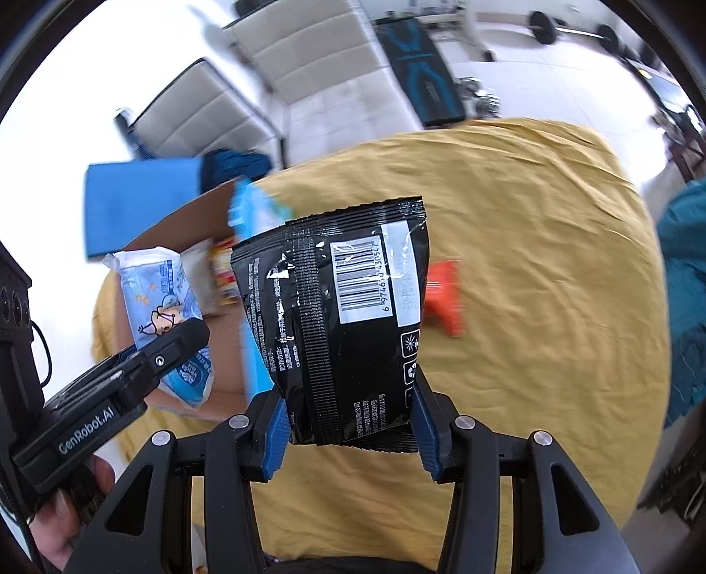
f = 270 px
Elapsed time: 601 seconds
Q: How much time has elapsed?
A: 601 seconds have elapsed.
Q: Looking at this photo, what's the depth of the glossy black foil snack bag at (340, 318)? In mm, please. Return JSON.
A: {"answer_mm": 99}
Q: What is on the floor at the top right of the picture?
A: A barbell
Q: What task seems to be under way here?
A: Someone seems to be using hand-held grippers to move packaged items into or out of a cardboard box.
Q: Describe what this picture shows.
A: A gripper holds a shiny packet above a table with a yellow cloth, with a second gripper, an open box, chairs and some gym equipment also in view.
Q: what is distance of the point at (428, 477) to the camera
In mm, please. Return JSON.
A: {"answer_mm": 266}
